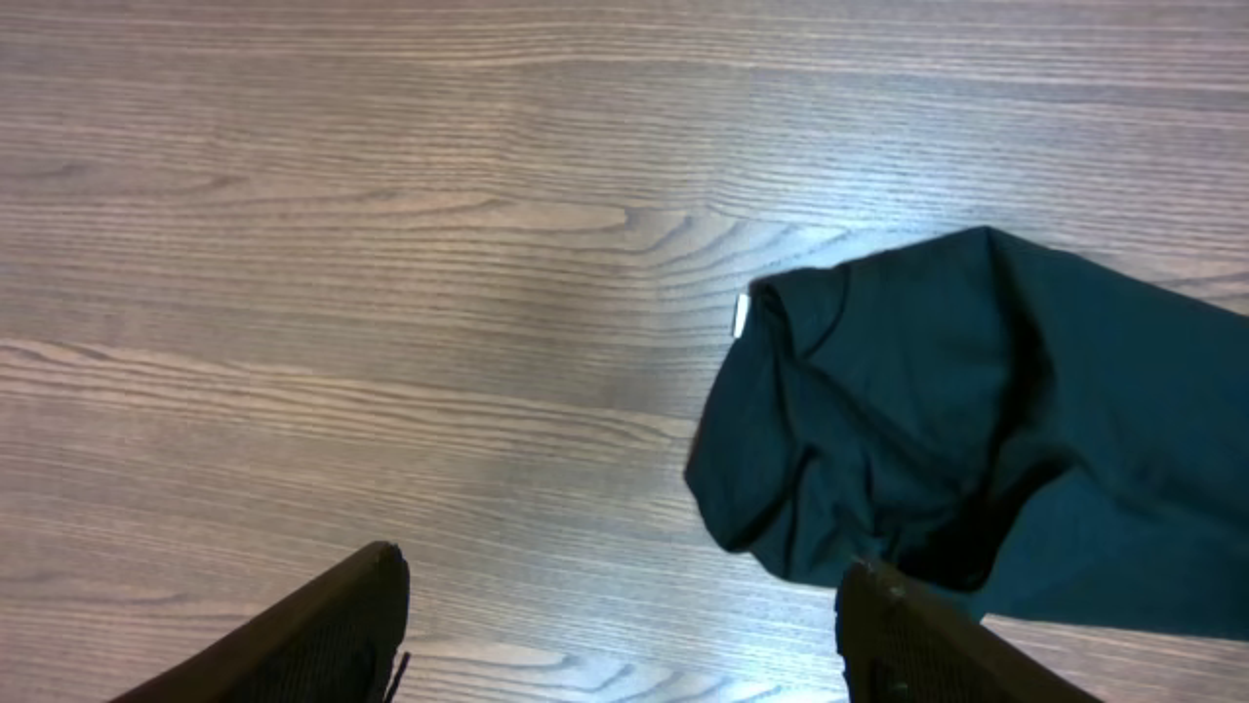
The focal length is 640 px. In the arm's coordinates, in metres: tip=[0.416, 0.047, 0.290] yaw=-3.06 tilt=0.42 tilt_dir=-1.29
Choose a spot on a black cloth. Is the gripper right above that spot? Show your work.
Black cloth: pixel (972, 426)
Going straight down, the gripper lands at: (666, 387)
Gap right in the picture ≈ 0.172 m
Gap up in the picture ≈ -0.016 m
Picture right, in the arm's axes = (cos(yaw), sin(yaw)) = (cos(-3.06), sin(-3.06)) = (-0.997, -0.082)
Picture up, in the arm's axes = (-sin(yaw), cos(yaw)) = (0.082, -0.997)
Move = gap right × picture right + gap up × picture up = 0.172 × (-0.997, -0.082) + (-0.016) × (0.082, -0.997) = (-0.173, 0.002) m
New position = tip + move = (0.416, 0.047) + (-0.173, 0.002) = (0.243, 0.049) m
Length of the move = √((-0.173)² + 0.002²) = 0.173 m
Lined up (within 0.02 m)? 0.173 ≥ 0.02, so no
